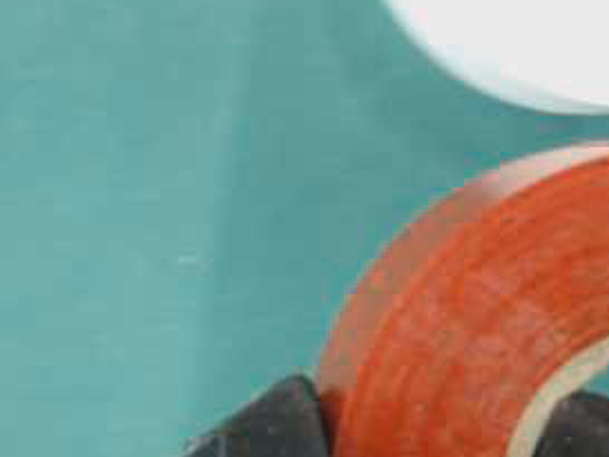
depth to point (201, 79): 221 millimeters
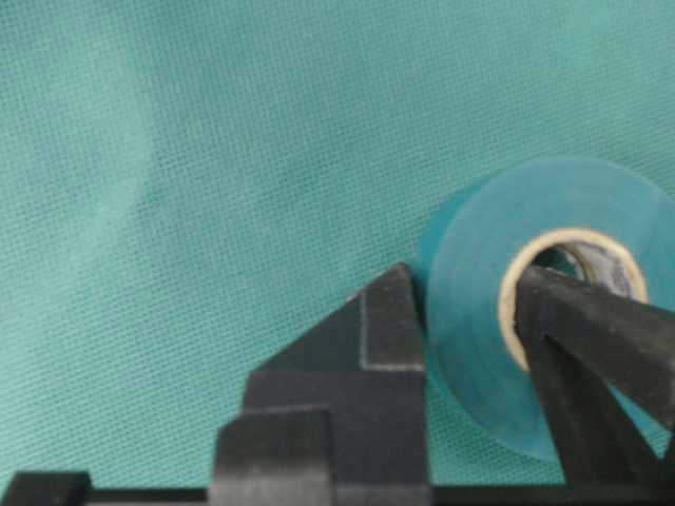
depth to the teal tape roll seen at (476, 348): 160 millimeters
